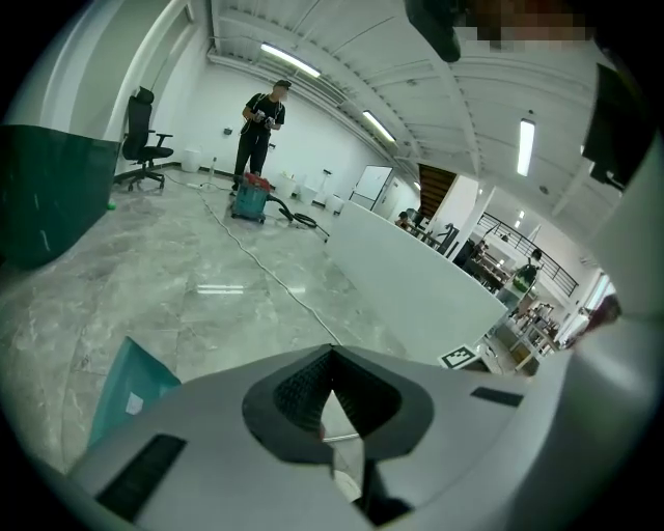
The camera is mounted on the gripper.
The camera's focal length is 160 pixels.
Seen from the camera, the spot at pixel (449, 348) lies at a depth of 70 cm.
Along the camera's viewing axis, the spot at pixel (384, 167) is 340 cm out.
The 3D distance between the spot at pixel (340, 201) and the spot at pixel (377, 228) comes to 391 cm.
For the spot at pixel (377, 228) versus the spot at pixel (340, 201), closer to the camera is the spot at pixel (377, 228).
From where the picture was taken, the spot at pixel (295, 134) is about 327 cm away.
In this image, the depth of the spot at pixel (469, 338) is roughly 63 cm.
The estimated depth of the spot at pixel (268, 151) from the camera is 329 cm.
